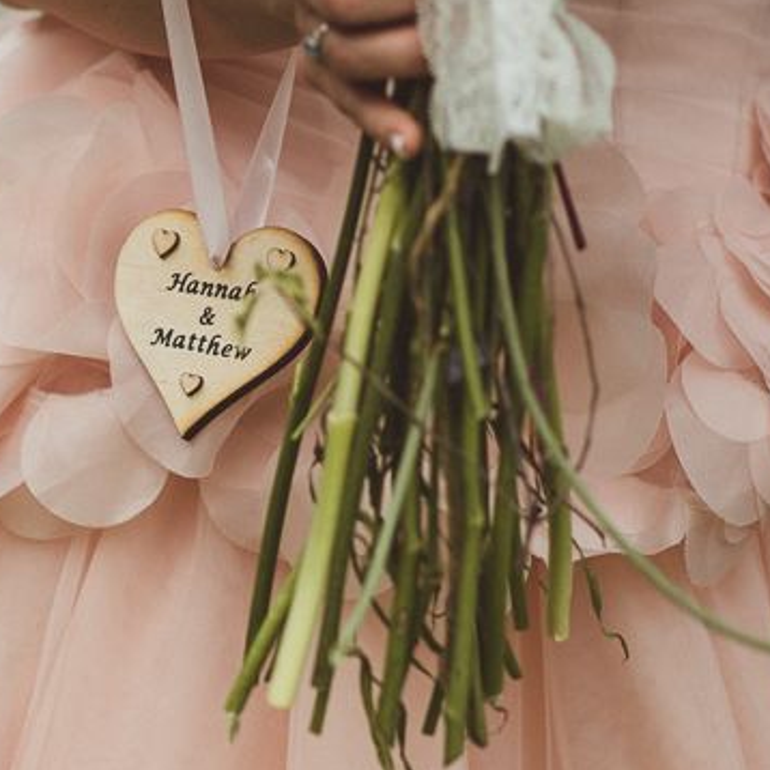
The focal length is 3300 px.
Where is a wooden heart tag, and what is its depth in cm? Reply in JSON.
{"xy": [211, 310], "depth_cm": 105.1}
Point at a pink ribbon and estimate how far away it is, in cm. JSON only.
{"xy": [190, 74], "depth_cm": 105.2}
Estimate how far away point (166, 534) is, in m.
1.070
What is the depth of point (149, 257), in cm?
106.3
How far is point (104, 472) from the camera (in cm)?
105.1
